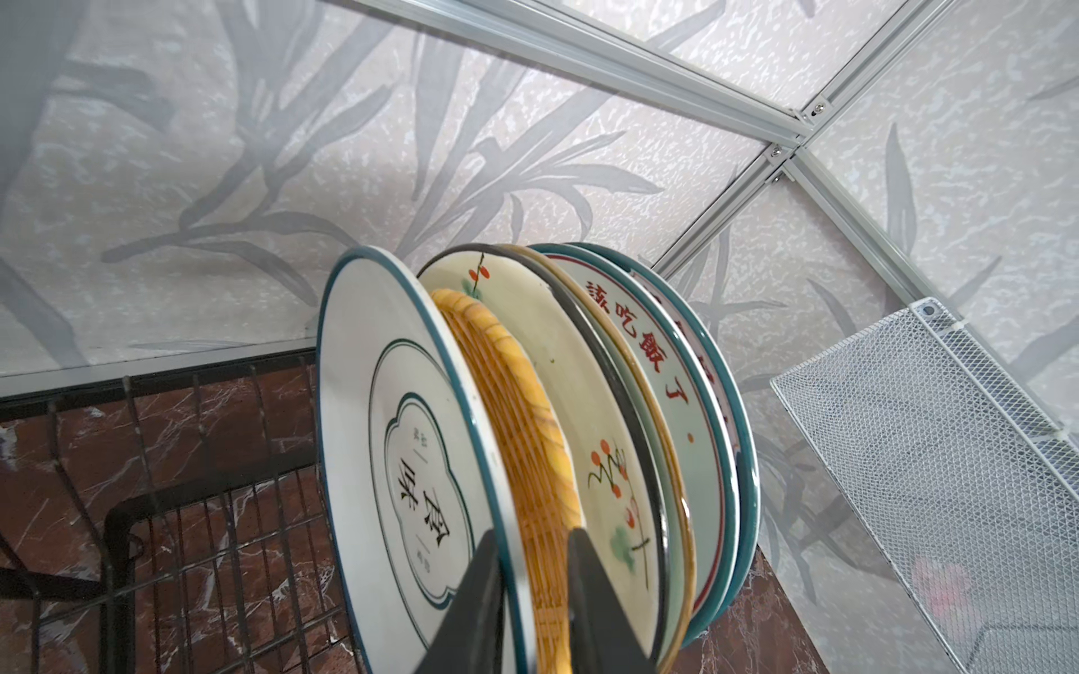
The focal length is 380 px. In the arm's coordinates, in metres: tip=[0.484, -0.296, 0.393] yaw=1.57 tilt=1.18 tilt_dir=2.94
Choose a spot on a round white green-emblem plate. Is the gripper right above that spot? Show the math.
Round white green-emblem plate: pixel (409, 454)
Where the gripper would land: (363, 625)
Error right in the image ≈ -0.028 m (as if seen from straight overhead; perspective puts the point's pixel right of the landing spot)
Error up in the image ≈ 0.041 m
Image right, in the arm's axes = (cos(yaw), sin(yaw)) = (cos(1.57), sin(1.57)) = (0.001, 1.000)
Image up, in the arm's axes = (-sin(yaw), cos(yaw)) = (-1.000, 0.001)
Move = error right · image right + error up · image up = -0.028 · (0.001, 1.000) + 0.041 · (-1.000, 0.001) = (-0.041, -0.028) m
New position = tip + move = (0.484, -0.296) + (-0.041, -0.028) = (0.443, -0.324) m
Length of the move = √((-0.041)² + (-0.028)²) = 0.050 m
Lined up (within 0.02 m)? 0.050 ≥ 0.02, so no
